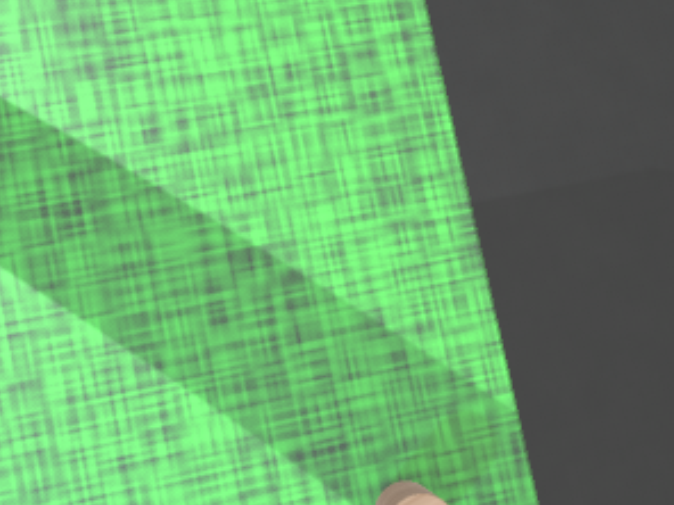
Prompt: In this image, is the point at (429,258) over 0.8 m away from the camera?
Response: No

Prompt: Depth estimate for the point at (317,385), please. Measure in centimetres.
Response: 44.7 cm

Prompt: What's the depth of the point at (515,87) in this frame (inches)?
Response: 47.3 in

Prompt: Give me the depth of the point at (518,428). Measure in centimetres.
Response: 45.2 cm

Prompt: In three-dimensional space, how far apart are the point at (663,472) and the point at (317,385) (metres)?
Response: 0.855 m

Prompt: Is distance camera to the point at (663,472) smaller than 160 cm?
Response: Yes

